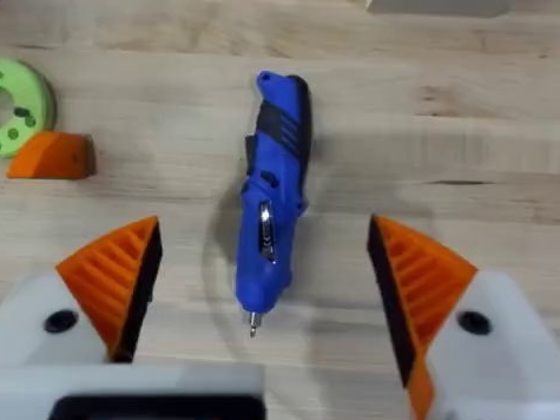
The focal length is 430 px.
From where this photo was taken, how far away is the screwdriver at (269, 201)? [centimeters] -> 35.3
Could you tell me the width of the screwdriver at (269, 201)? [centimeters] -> 5.3
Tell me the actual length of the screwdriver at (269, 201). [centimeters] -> 19.7
